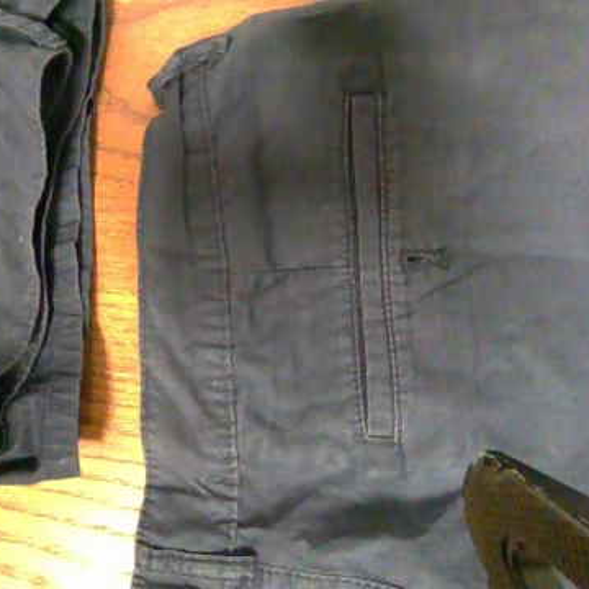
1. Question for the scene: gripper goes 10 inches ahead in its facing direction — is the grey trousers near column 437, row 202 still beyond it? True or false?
False
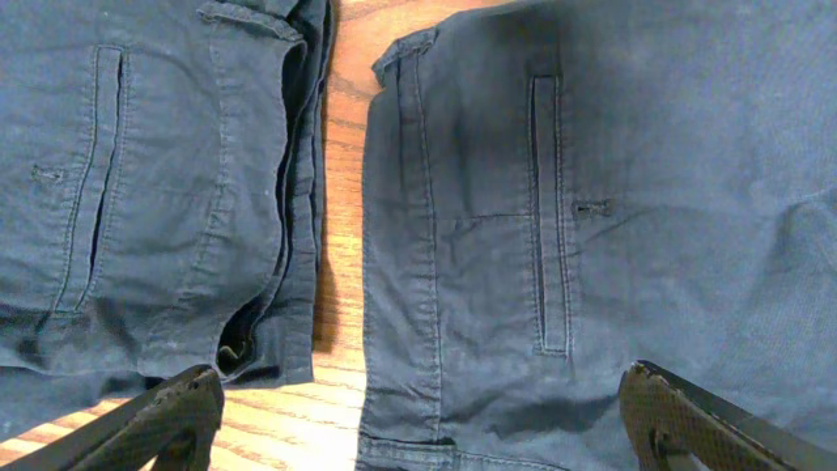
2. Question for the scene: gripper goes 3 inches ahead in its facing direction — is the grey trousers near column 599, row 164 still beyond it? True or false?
True
